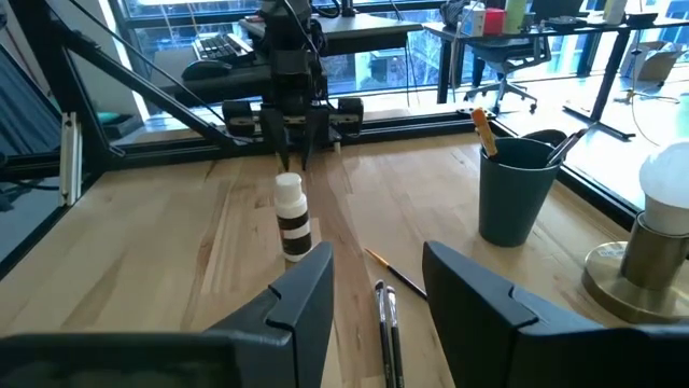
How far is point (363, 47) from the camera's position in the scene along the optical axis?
3.353 feet

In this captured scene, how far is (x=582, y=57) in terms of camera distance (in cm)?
366.2

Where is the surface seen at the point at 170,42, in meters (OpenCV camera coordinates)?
(-1.694, -1.411, 3.231)

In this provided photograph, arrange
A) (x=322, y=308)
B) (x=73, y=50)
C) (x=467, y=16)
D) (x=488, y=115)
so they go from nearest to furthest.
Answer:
(x=322, y=308) < (x=73, y=50) < (x=488, y=115) < (x=467, y=16)

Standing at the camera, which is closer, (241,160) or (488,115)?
(241,160)

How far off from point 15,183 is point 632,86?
4.537 m

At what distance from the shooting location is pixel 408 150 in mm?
636

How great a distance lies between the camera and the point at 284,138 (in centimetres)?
43.3

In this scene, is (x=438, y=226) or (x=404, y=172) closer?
(x=438, y=226)

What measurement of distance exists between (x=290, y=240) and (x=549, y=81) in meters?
4.158

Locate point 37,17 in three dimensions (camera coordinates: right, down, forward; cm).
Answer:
(-44.0, -24.5, 48.3)

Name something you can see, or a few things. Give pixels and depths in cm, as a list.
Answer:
- brushes (384, 322): 31.4 cm

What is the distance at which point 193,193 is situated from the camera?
536 mm

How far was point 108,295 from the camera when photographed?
0.361 m

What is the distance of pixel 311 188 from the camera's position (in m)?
0.535

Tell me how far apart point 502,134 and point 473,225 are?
1.000 ft

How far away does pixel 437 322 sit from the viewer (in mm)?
92

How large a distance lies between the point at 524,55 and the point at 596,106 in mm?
735
